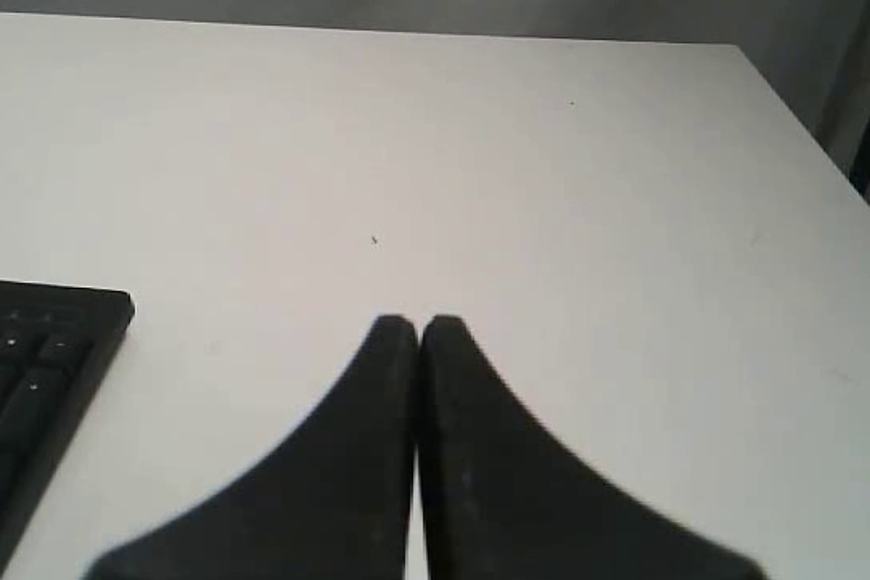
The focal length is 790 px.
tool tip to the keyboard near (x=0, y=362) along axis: 7.0 inches
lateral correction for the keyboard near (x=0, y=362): left
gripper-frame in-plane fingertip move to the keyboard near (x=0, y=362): left by 6.4 inches; down by 4.0 inches
